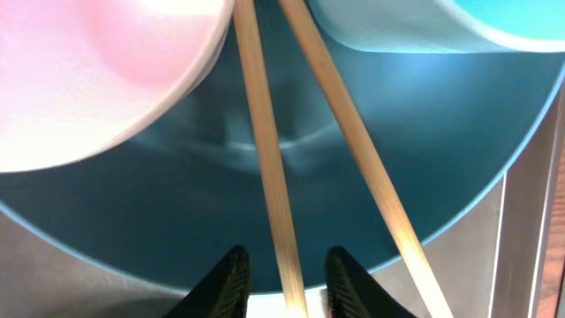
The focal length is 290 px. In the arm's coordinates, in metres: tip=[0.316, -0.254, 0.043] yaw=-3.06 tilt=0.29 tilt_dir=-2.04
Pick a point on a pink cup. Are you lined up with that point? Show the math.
Pink cup: pixel (89, 80)
Spot straight below the gripper: (281, 260)
Gap right in the image ≈ -0.038 m
Gap up in the image ≈ 0.055 m
Image right, in the arm's axes = (cos(yaw), sin(yaw)) = (cos(-3.06), sin(-3.06)) = (-0.997, -0.082)
Image up, in the arm's axes = (-sin(yaw), cos(yaw)) = (0.082, -0.997)
Move = gap right × image right + gap up × image up = -0.038 × (-0.997, -0.082) + 0.055 × (0.082, -0.997) = (0.042, -0.052) m
Target = tip + move = (0.316, -0.254) + (0.042, -0.052) = (0.358, -0.306) m
Length of the move = √(0.042² + (-0.052)²) = 0.067 m
Lined up (within 0.02 m)? 0.067 ≥ 0.02, so no
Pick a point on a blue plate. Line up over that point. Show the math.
Blue plate: pixel (203, 194)
Spot straight below the gripper: (281, 260)
Gap right in the image ≈ -0.028 m
Gap up in the image ≈ 0.012 m
Image right, in the arm's axes = (cos(yaw), sin(yaw)) = (cos(-3.06), sin(-3.06)) = (-0.997, -0.082)
Image up, in the arm's axes = (-sin(yaw), cos(yaw)) = (0.082, -0.997)
Move = gap right × image right + gap up × image up = -0.028 × (-0.997, -0.082) + 0.012 × (0.082, -0.997) = (0.029, -0.010) m
Target = tip + move = (0.316, -0.254) + (0.029, -0.010) = (0.345, -0.264) m
Length of the move = √(0.029² + (-0.010)²) = 0.031 m
Lined up before the move (within 0.02 m)? 0.031 ≥ 0.02, so no
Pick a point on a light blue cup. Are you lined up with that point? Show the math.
Light blue cup: pixel (424, 27)
Spot straight below the gripper: (281, 260)
Gap right in the image ≈ 0.024 m
Gap up in the image ≈ 0.067 m
Image right, in the arm's axes = (cos(yaw), sin(yaw)) = (cos(-3.06), sin(-3.06)) = (-0.997, -0.082)
Image up, in the arm's axes = (-sin(yaw), cos(yaw)) = (0.082, -0.997)
Move = gap right × image right + gap up × image up = 0.024 × (-0.997, -0.082) + 0.067 × (0.082, -0.997) = (-0.018, -0.069) m
Target = tip + move = (0.316, -0.254) + (-0.018, -0.069) = (0.298, -0.323) m
Length of the move = √((-0.018)² + (-0.069)²) = 0.071 m
Lined up (within 0.02 m)? 0.071 ≥ 0.02, so no
